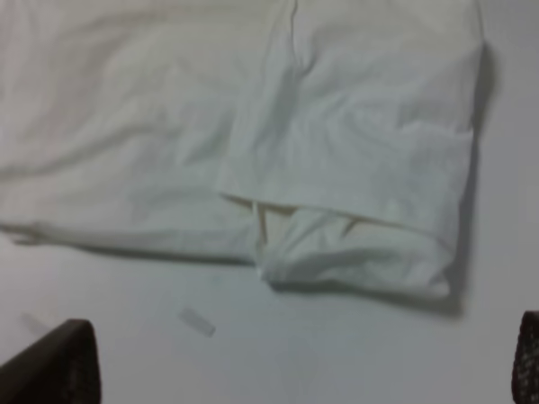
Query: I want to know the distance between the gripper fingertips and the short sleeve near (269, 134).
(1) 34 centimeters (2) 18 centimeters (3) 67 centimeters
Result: 1
